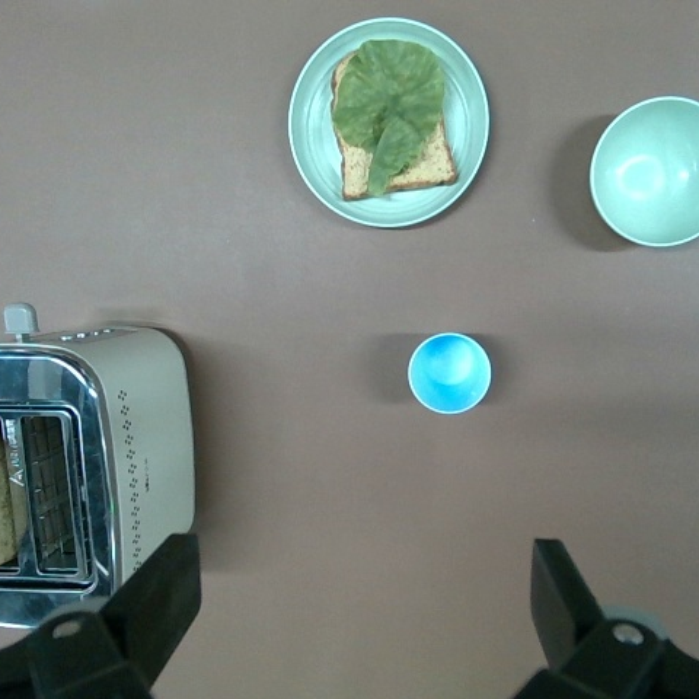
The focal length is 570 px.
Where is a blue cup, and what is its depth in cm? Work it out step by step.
Position in the image: (450, 367)
Endpoints: (408, 373), (490, 373)
Size in pixels = 490 - 408 = 82 px
Physical size ≈ 8.3 cm
Distance from the camera = focal length * physical size / size in pixels = 570 * 8.3 / 82 = 57.7 cm
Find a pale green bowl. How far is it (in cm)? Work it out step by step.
Position in the image: (664, 160)
Endpoints: (664, 96), (664, 245)
Size in pixels = 245 - 96 = 149 px
Physical size ≈ 13.6 cm
Distance from the camera = focal length * physical size / size in pixels = 570 * 13.6 / 149 = 52.0 cm
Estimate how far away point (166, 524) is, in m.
0.57
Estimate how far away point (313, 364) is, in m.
0.62
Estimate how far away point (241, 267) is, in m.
0.61
